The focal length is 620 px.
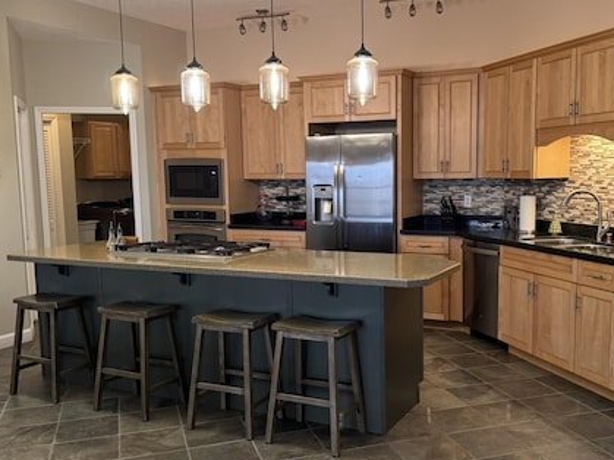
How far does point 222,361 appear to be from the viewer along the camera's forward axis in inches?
138

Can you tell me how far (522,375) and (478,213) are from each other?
6.42 feet

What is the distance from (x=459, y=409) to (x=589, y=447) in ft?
2.50

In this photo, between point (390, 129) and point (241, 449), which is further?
point (390, 129)

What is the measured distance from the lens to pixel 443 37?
5.68 meters

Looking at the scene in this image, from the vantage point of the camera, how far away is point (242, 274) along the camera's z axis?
129 inches

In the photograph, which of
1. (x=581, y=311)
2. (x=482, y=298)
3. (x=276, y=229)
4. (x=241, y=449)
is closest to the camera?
(x=241, y=449)

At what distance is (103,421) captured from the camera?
3584mm

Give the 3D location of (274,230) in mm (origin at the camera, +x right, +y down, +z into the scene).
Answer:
(-303, 9, 5983)

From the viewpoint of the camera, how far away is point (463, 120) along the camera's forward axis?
5.37 m

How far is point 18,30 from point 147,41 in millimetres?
1224

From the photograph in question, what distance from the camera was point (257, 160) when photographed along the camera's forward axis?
6.33 meters

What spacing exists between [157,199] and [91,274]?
2.45 m

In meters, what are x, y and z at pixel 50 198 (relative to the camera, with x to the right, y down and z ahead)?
(-3.01, -0.37, 7.56)

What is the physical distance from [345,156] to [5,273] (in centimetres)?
294

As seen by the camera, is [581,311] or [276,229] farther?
[276,229]

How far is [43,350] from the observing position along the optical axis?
4251 mm

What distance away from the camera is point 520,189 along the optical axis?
5.35 m

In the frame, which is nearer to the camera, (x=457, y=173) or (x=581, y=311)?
(x=581, y=311)

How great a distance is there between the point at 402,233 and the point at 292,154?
56.8 inches

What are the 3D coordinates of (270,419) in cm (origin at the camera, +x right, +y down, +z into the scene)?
(-18, 97, 317)

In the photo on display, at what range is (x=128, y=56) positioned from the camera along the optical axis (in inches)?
249

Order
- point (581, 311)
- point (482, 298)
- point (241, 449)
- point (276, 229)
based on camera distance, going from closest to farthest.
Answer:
point (241, 449), point (581, 311), point (482, 298), point (276, 229)
